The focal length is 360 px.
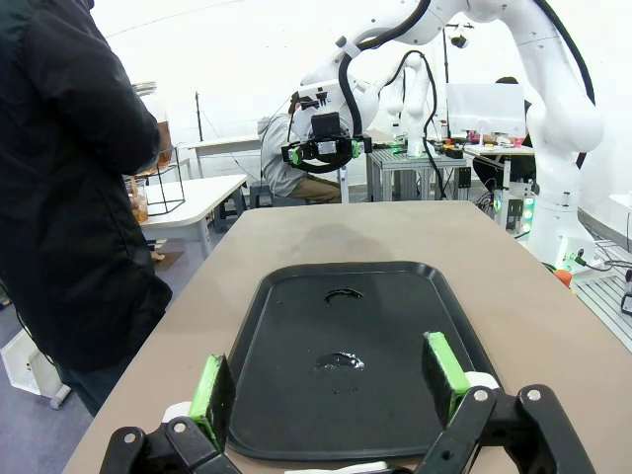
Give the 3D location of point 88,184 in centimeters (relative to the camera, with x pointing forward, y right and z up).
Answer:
(42.6, -31.9, 8.2)

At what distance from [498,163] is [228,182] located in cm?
204.6

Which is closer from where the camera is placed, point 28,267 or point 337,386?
point 337,386

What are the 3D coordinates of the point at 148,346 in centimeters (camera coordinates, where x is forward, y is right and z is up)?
(40.3, -21.1, -12.9)

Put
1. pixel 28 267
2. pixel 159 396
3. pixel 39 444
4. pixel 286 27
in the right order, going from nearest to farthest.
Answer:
pixel 159 396, pixel 28 267, pixel 39 444, pixel 286 27

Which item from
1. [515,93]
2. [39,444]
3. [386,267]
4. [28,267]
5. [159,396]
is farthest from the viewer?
[515,93]

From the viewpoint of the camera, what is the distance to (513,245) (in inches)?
23.68

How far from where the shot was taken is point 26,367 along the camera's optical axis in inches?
49.59

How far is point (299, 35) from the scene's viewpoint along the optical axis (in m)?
3.52

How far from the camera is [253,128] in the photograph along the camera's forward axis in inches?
155.27

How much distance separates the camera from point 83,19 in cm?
36.5

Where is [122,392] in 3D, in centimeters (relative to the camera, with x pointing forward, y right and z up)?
(32.3, -20.9, -16.1)

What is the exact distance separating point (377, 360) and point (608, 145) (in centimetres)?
342.1

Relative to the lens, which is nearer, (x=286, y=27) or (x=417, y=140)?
(x=417, y=140)

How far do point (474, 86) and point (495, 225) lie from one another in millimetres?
1911

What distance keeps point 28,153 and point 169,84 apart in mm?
4139

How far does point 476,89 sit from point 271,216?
203.2 cm

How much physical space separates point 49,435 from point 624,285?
6.806ft

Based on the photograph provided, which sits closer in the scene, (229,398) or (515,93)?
(229,398)

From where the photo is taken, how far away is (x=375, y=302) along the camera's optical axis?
18.32 inches

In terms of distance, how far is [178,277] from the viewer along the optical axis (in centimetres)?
257.8

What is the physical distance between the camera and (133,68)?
146.45 inches

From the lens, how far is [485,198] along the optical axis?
2.66 m
